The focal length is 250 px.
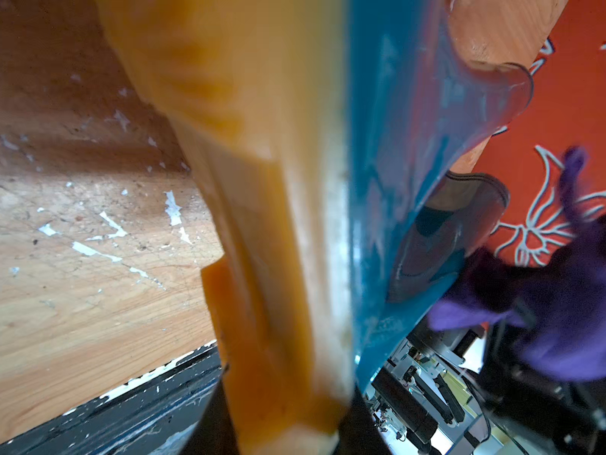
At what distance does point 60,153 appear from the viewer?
0.297ft

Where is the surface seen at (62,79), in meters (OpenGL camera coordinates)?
(-0.084, 0.048, -0.082)

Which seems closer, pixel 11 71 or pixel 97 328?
pixel 11 71

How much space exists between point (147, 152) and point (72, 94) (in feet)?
0.10

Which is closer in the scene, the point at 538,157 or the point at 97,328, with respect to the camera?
the point at 97,328

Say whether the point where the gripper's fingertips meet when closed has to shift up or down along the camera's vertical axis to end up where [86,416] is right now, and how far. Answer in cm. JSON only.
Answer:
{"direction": "down", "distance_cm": 7.2}

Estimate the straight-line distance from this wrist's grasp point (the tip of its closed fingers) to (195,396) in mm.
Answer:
181

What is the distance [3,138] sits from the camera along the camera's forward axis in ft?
0.26

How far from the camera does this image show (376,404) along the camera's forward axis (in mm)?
440

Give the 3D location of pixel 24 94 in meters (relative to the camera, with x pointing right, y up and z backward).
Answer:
(-0.093, 0.041, -0.077)

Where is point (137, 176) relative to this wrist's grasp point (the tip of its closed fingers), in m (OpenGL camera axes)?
(-0.071, 0.070, -0.017)

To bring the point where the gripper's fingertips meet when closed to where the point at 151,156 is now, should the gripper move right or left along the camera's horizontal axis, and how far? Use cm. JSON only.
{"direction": "left", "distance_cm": 6.4}

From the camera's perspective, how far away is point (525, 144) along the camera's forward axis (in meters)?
0.56

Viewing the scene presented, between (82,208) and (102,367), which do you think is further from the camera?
(102,367)

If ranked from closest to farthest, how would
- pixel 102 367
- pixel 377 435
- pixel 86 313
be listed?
1. pixel 377 435
2. pixel 86 313
3. pixel 102 367

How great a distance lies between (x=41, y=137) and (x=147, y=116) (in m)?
0.04

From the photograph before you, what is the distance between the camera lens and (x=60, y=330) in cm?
12.4

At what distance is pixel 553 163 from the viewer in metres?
0.53

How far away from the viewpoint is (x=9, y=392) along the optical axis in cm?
12.2

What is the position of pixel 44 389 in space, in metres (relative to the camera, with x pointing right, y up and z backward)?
(-0.145, -0.085, -0.134)

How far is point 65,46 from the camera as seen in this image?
3.08 inches

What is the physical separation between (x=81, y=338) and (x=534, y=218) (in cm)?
73.8

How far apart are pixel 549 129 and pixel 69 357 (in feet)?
2.52

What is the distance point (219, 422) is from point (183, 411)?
0.03 metres

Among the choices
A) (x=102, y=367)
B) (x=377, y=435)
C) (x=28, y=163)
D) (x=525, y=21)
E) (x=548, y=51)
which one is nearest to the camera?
(x=377, y=435)

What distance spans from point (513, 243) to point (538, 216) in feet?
0.23

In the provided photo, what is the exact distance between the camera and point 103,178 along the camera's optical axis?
0.10m
